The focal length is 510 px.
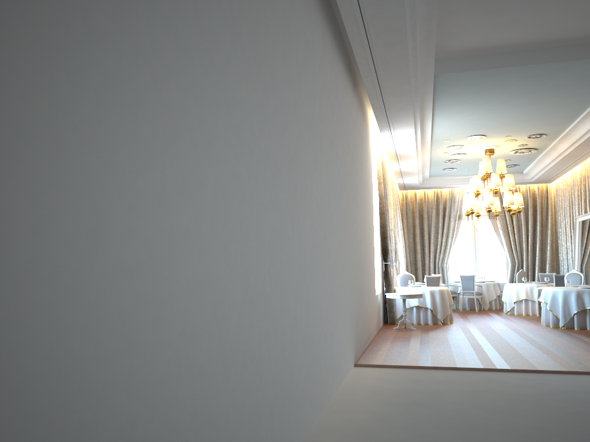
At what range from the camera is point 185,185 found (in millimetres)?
2223

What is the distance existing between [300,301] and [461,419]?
73.5 inches

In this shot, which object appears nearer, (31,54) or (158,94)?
(31,54)

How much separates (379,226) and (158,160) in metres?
10.3

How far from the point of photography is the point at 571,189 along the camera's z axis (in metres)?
15.1

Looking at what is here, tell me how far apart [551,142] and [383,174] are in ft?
14.0

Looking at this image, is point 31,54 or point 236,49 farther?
point 236,49

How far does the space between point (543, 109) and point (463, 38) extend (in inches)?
138

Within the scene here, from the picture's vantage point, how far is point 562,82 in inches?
330

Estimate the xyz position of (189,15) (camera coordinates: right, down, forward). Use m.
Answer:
(-0.48, -0.94, 2.32)

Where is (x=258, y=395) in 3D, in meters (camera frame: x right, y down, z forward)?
(-0.22, 1.05, 3.07)

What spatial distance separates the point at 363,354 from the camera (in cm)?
784

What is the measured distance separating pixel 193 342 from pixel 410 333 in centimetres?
870

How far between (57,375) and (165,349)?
0.61m

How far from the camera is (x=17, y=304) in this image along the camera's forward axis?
1287 mm

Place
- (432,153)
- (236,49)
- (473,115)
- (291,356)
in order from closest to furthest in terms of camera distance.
(236,49) → (291,356) → (473,115) → (432,153)

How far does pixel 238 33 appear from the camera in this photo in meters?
2.96

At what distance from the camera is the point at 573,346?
8360 millimetres

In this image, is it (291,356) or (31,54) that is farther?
(291,356)

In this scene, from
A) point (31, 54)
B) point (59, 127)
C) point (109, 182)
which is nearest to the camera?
point (31, 54)

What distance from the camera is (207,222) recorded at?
244 cm

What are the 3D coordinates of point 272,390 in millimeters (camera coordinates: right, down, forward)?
(-149, 1112, 3348)

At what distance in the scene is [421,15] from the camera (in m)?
5.94
